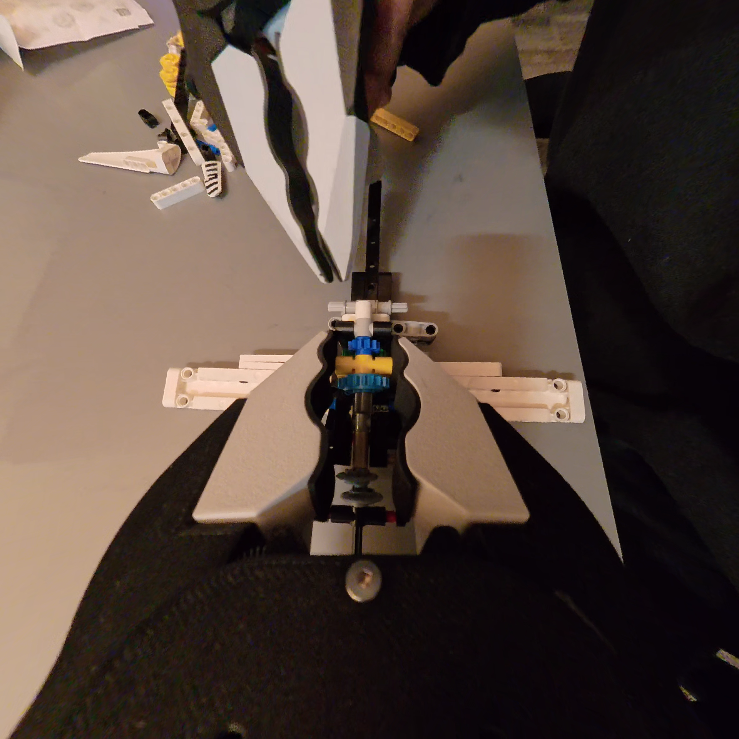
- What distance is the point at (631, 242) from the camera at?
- 164 mm
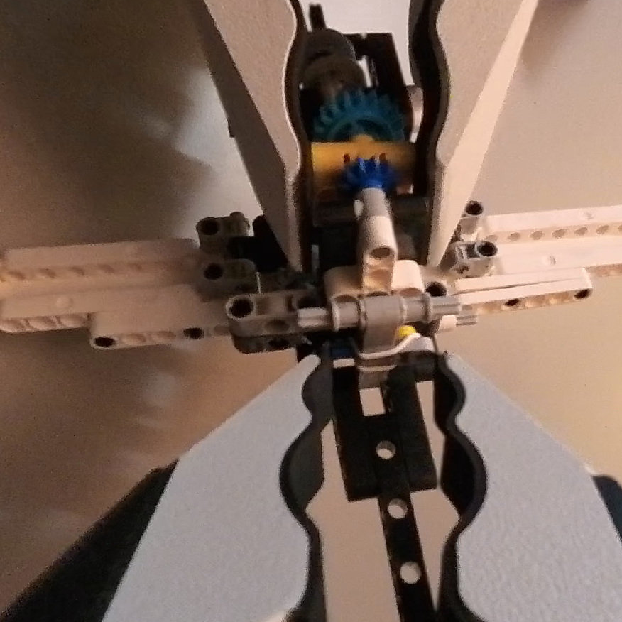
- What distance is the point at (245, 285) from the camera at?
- 165 mm
